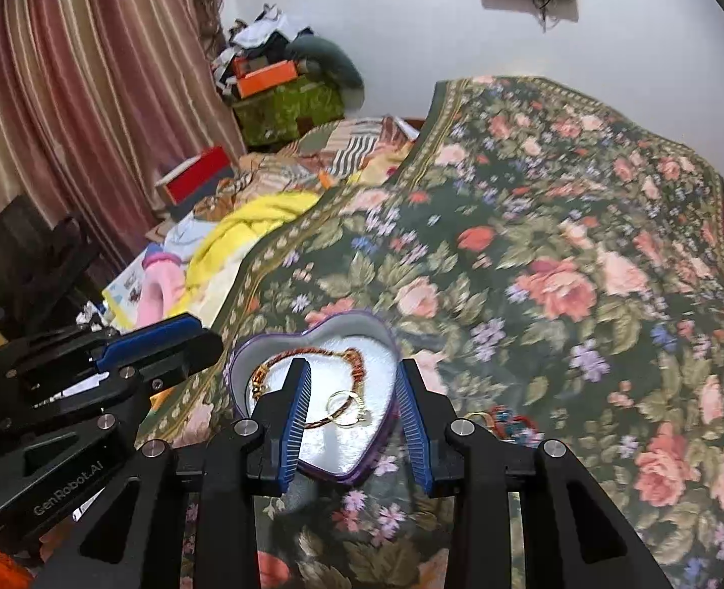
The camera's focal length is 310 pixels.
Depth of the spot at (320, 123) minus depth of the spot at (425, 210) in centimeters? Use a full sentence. Along the viewing axis, the spot at (320, 123) lies beyond the spot at (425, 210) by 115.4 cm.
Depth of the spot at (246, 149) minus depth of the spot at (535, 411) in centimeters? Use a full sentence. Along the viewing axis, the spot at (246, 149) lies beyond the spot at (535, 411) by 140.6 cm.
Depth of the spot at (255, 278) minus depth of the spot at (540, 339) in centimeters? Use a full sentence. Along the viewing axis, the spot at (255, 278) lies beyond the spot at (540, 339) by 10.4 cm.
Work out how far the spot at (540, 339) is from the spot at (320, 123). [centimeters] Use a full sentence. The segment joining the spot at (540, 339) and the spot at (320, 123) has a length of 159.5 cm.
